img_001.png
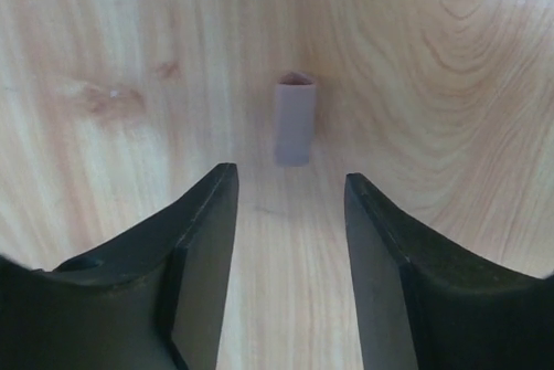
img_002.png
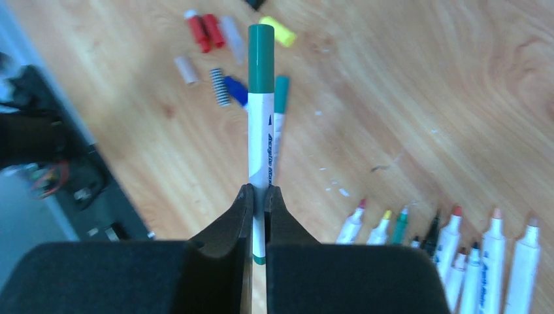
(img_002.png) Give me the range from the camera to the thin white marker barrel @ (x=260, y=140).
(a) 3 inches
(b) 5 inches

b

